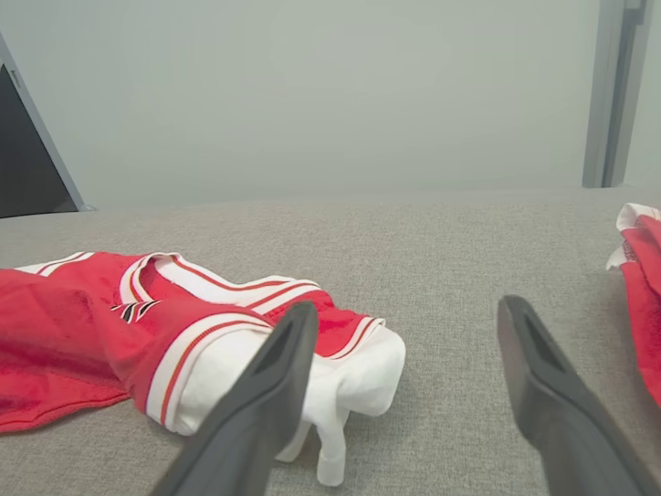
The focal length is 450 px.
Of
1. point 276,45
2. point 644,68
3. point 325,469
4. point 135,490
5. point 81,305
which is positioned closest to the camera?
point 325,469

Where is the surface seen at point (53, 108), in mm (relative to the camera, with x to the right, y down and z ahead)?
(-503, -254, 913)

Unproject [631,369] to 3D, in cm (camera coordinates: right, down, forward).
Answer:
(15.2, 6.2, 20.6)

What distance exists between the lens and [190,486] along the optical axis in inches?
2.47

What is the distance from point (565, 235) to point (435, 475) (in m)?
0.23

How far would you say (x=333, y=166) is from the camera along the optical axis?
31.97 inches

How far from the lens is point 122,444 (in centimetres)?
23.5

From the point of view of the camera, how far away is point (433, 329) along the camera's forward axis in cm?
25.7

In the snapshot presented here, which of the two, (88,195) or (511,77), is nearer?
(511,77)

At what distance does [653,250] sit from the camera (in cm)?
20.4

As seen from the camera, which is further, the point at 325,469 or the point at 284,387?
the point at 325,469

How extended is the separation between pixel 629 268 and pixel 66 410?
0.979 feet

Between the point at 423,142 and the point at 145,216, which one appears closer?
the point at 145,216

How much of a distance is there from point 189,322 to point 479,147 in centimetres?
62.5

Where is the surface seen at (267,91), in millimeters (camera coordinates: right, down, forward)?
(-102, -255, 776)

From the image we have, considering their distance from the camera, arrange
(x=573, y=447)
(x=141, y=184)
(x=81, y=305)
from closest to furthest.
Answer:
(x=573, y=447)
(x=81, y=305)
(x=141, y=184)

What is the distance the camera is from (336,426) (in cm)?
17.0

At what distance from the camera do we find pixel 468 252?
0.33m

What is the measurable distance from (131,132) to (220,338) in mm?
799

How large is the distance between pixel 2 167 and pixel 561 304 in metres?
1.91

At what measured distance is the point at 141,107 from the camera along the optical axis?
859 millimetres

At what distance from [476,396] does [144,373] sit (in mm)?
155

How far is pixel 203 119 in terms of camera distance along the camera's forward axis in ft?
2.75
